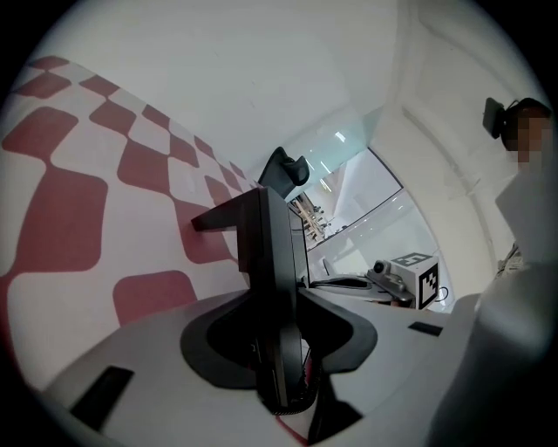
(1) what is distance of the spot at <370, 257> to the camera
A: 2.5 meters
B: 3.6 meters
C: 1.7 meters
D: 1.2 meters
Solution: C
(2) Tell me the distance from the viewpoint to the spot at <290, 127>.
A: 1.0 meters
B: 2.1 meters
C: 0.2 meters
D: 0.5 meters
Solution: A
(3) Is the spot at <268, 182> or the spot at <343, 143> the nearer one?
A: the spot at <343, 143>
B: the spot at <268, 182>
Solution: B
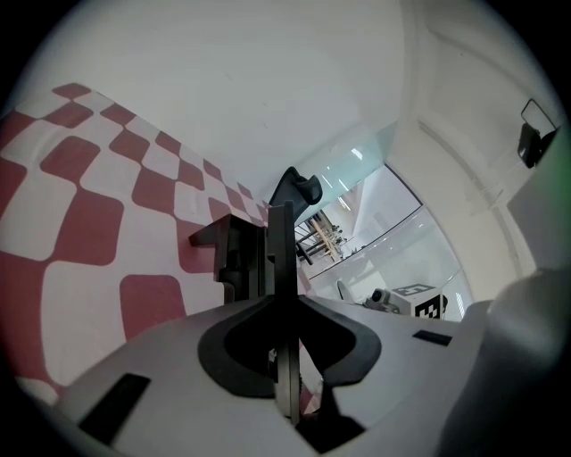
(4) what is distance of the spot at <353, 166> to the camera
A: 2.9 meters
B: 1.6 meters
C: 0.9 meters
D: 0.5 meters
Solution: B
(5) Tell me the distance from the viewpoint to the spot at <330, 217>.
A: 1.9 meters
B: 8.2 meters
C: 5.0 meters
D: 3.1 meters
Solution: D
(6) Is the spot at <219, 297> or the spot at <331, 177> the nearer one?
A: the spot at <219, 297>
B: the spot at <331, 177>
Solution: A
